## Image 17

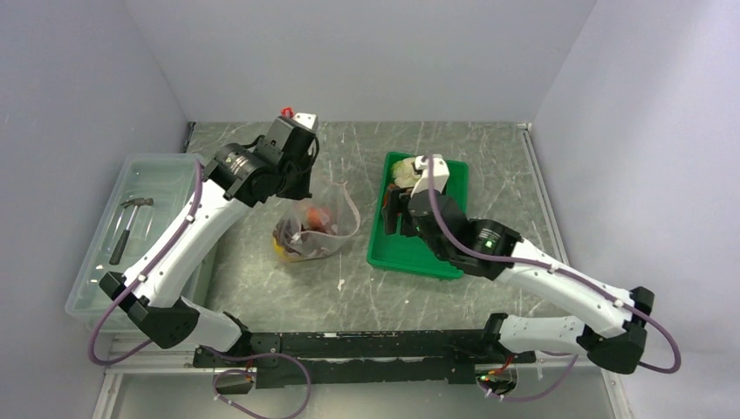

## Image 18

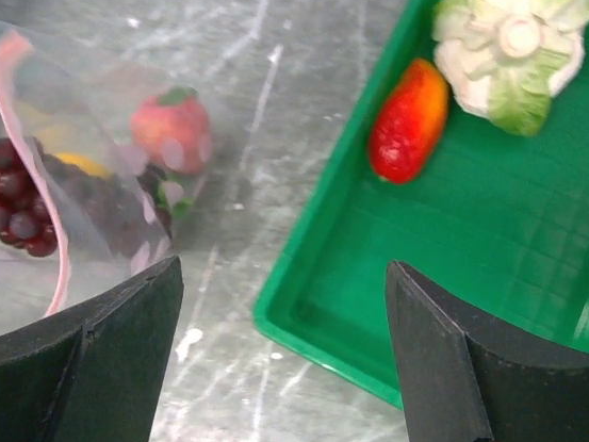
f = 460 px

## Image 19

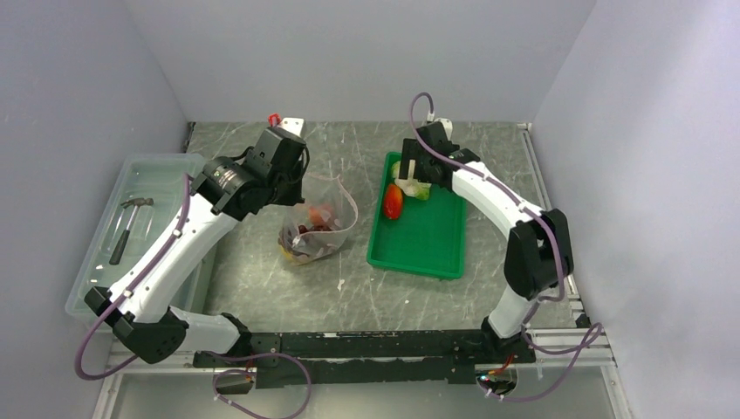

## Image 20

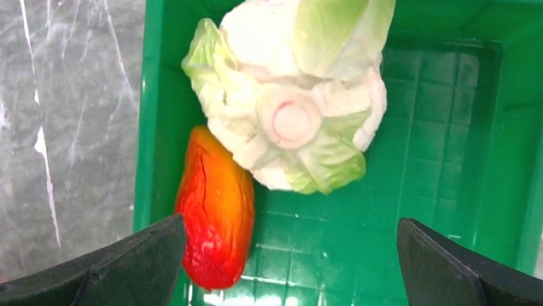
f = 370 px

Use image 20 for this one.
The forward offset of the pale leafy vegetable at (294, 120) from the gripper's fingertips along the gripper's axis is 2.5 inches.
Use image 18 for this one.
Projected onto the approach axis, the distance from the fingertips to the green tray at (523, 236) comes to 6.1 inches.
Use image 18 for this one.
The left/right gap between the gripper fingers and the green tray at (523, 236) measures 7.6 inches right.
